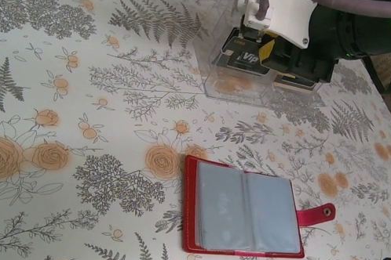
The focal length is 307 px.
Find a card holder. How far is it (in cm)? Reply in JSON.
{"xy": [244, 216], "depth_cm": 33.8}
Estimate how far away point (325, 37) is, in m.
0.289
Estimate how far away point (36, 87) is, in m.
0.289
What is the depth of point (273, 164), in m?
0.417
